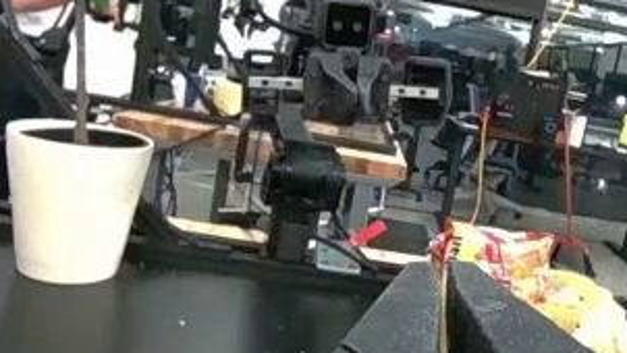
What's the distance to the surface at (488, 73) from the camera position? Tell me briefly.
About 4321 mm from the camera.
Which is further off, the surface at (414, 329) or the surface at (173, 152)? Answer in a sentence.
That would be the surface at (173, 152).
So which is further, the surface at (580, 177) or the surface at (374, 50)? Answer in a sentence.
That would be the surface at (580, 177).
I need to know which is nearer the camera, the surface at (528, 275) or the surface at (613, 324). Tell me briefly.
Closer: the surface at (613, 324)
